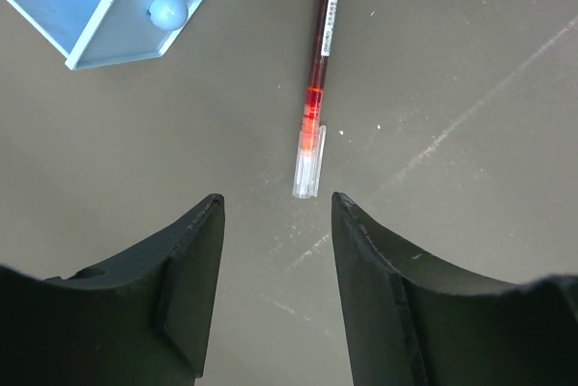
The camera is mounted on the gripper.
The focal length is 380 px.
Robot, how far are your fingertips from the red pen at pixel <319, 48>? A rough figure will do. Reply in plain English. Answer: The red pen at pixel <319, 48> is located 10cm from the end effector's fingertips.
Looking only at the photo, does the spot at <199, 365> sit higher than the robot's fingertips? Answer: No.
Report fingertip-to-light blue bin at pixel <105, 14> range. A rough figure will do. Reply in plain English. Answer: The distance from the fingertips to the light blue bin at pixel <105, 14> is 10cm.
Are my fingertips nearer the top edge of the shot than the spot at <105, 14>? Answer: No.
